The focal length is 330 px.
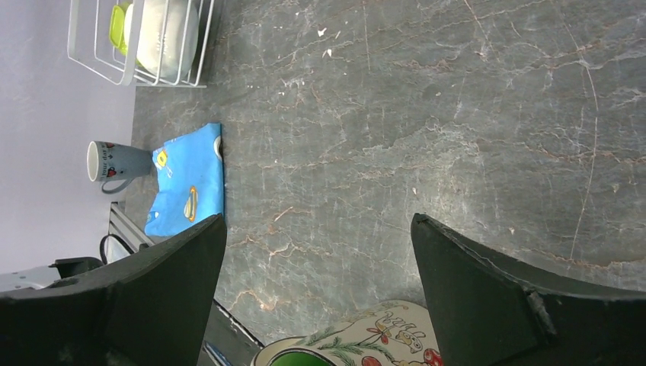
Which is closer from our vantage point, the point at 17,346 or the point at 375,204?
the point at 17,346

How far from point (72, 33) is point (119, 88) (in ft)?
0.45

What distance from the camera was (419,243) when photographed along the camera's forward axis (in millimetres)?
138

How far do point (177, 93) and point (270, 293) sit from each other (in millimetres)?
361

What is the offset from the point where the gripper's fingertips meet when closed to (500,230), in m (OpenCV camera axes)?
(0.121, 0.014, 0.068)

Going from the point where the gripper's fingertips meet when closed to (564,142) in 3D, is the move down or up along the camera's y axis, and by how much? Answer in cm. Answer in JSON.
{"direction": "up", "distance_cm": 4.2}

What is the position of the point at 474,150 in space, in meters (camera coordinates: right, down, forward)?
(0.106, -0.023, 0.228)

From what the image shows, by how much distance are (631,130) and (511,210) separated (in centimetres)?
7.3

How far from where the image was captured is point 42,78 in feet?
2.00

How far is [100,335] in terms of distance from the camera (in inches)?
2.58

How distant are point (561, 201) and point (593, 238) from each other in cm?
2.5

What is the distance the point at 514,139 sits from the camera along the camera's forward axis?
8.34 inches

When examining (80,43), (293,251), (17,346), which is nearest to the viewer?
(17,346)

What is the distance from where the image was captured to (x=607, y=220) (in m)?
0.18

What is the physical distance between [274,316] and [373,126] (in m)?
0.24

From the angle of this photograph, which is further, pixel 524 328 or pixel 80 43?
pixel 80 43

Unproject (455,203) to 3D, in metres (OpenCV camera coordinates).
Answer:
(0.096, 0.014, 0.237)

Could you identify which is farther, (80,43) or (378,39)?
(80,43)

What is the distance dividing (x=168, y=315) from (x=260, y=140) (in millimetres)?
309

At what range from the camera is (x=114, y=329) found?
70 mm

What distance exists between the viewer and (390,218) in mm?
272

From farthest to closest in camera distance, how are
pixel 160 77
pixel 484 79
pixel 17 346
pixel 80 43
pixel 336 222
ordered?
pixel 80 43 > pixel 160 77 > pixel 336 222 > pixel 484 79 > pixel 17 346

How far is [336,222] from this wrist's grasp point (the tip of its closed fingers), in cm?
16.3

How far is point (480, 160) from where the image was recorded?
0.23 metres

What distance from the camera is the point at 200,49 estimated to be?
1.498 ft

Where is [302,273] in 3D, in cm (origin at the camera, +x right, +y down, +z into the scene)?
(-1.9, 9.2, 34.0)

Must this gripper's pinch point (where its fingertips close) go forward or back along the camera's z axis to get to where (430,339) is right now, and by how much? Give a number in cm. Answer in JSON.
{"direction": "forward", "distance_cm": 6.6}
